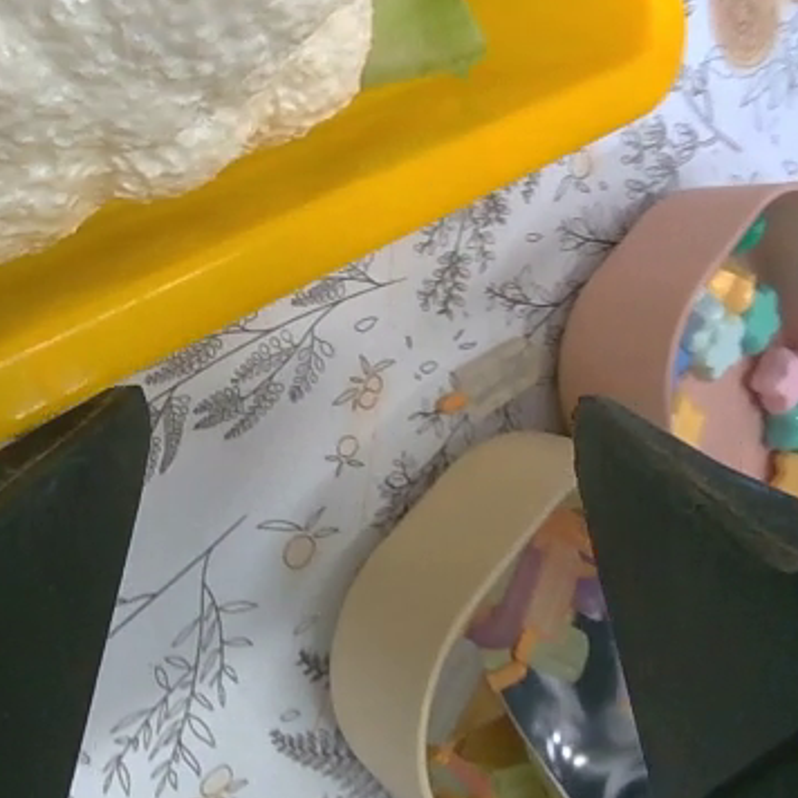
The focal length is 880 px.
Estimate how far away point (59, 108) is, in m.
0.103
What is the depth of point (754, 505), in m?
0.094
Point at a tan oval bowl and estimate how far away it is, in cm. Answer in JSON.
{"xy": [411, 601], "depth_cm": 19.7}
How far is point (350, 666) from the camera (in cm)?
20.6
